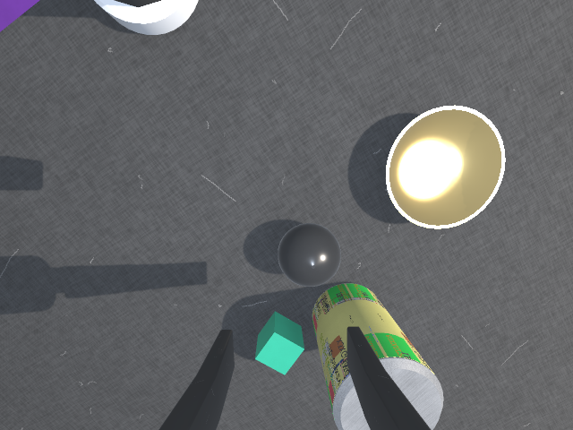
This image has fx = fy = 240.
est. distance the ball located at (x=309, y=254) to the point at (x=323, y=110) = 0.13 m
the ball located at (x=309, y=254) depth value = 0.19 m
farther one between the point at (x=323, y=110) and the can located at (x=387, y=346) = the point at (x=323, y=110)
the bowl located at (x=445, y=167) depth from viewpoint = 0.23 m
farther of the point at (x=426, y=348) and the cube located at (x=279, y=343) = the point at (x=426, y=348)
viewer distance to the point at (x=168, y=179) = 0.23 m
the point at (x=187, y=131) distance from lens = 0.22 m
